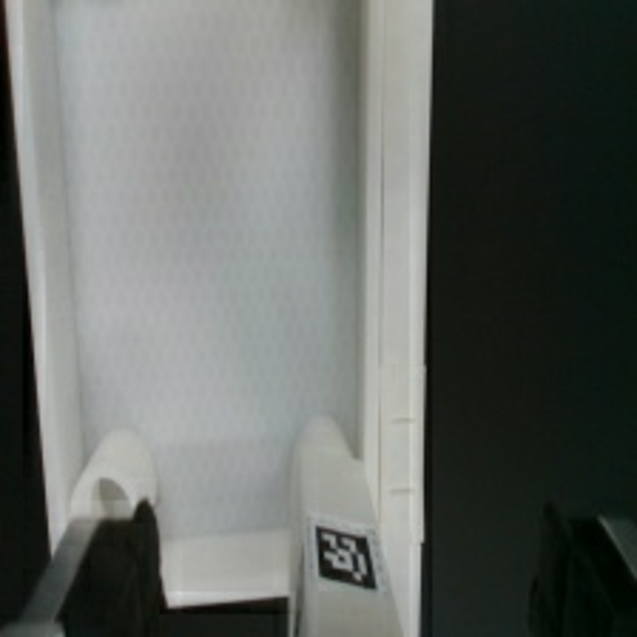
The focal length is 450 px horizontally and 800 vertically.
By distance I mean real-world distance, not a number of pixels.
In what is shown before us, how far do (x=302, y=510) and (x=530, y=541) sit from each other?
152mm

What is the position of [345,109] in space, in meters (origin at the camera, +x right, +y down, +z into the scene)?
(0.011, -0.056, 0.217)

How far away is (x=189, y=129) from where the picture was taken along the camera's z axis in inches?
8.38

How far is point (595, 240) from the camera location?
0.783 ft

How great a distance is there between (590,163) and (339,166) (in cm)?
13.0

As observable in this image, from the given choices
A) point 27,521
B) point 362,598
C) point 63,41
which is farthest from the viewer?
point 27,521

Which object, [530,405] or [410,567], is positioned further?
[530,405]

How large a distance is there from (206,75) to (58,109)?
0.068 meters

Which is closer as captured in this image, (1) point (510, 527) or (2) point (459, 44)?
(2) point (459, 44)

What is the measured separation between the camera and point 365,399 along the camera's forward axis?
21.0 centimetres

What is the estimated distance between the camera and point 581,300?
0.795 ft

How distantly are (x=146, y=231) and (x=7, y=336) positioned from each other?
0.074 metres

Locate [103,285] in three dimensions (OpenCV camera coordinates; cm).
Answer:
(-10.6, -0.8, 21.9)

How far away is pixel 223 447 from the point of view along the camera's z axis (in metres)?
0.234

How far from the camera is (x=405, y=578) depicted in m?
0.222

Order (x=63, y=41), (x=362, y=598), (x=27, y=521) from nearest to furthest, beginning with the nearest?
(x=362, y=598)
(x=63, y=41)
(x=27, y=521)

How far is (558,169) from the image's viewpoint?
0.762 feet

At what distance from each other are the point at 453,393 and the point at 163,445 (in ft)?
0.503

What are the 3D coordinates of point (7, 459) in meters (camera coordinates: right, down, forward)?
(-0.159, 0.041, 0.227)

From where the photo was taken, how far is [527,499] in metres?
0.254

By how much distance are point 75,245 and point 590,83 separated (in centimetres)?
25.8

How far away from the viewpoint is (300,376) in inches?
9.15
